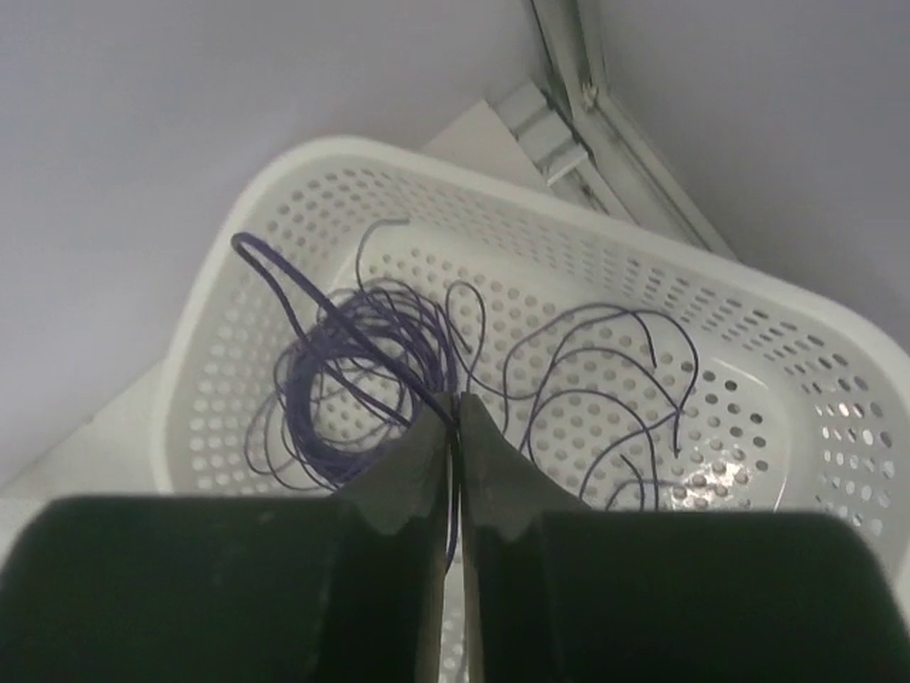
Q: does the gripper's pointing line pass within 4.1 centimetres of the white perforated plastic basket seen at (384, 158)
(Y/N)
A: N
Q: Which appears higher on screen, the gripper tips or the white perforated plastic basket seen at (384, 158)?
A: the white perforated plastic basket seen at (384, 158)
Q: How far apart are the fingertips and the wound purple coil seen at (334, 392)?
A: 24.6 centimetres
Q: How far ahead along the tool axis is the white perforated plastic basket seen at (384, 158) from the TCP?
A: 18.7 centimetres
